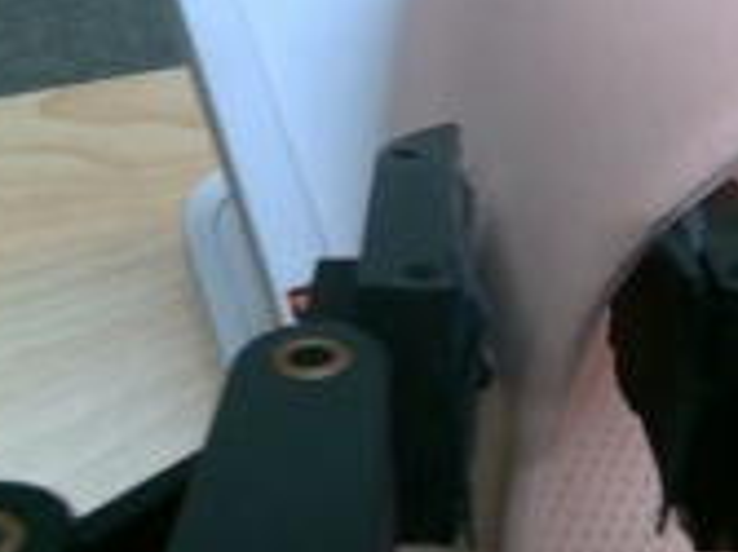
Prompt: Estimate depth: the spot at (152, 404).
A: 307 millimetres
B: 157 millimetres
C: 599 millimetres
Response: A

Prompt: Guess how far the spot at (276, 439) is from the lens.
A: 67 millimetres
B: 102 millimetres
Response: A

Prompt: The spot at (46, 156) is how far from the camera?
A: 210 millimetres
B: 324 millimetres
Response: B

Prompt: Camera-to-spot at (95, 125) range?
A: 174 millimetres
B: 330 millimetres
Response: B

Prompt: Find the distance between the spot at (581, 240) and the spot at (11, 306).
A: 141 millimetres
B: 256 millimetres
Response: B

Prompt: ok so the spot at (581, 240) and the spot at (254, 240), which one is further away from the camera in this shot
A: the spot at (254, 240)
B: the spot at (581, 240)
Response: A

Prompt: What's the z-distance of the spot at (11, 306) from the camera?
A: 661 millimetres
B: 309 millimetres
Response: B

